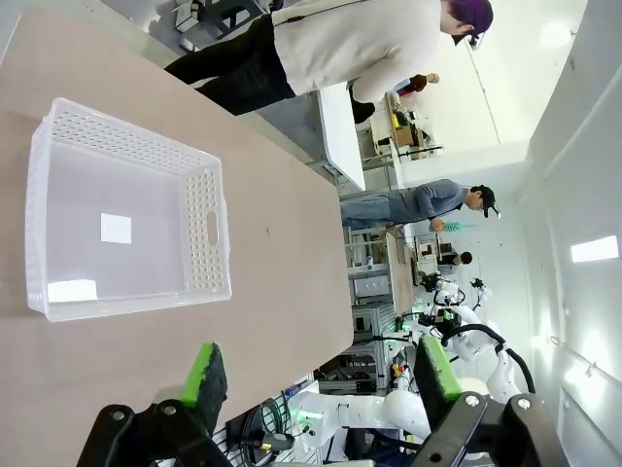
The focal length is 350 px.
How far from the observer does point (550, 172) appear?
3075 mm

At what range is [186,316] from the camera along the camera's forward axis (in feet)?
1.631

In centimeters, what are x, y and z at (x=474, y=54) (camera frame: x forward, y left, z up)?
(350.3, -197.0, 219.3)

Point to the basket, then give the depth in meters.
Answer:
(130,215), 0.427 meters

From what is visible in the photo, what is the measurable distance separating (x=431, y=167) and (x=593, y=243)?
7.058 feet

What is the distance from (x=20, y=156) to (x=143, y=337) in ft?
0.891

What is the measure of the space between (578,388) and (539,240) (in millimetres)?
1828

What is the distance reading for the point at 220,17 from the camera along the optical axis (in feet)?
5.225

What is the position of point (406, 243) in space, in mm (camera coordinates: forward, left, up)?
(3105, -872, -49)

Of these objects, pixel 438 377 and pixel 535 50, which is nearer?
pixel 438 377

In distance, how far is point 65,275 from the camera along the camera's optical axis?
1.058 ft

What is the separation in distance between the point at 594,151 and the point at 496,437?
3.094m

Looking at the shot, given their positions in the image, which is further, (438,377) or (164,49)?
(164,49)

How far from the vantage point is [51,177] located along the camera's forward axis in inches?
12.44

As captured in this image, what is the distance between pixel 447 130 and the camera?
12.819ft

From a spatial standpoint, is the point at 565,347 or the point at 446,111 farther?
the point at 446,111

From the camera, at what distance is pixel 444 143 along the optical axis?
12.899 ft

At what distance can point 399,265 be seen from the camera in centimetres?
279.1
